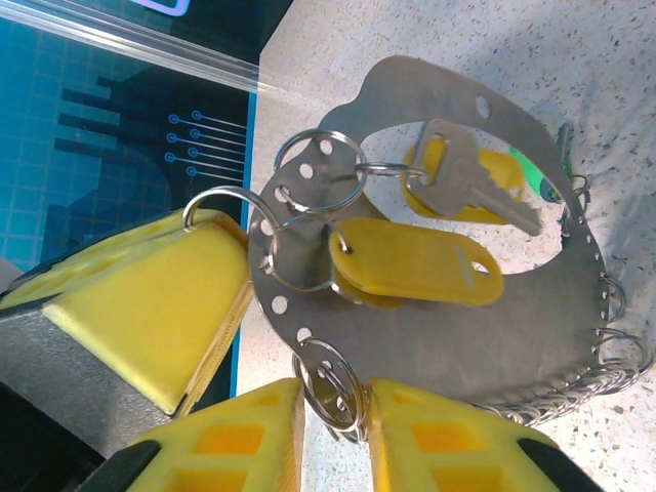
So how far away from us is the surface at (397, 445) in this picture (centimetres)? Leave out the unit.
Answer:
6.3
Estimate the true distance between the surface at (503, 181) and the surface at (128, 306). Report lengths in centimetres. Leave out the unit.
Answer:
10.5
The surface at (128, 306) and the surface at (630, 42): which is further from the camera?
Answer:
surface at (630, 42)
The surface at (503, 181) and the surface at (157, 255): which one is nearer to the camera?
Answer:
surface at (157, 255)
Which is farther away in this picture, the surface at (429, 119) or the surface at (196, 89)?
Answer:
surface at (196, 89)
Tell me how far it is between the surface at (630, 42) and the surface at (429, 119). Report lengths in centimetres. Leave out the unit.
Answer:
14.5
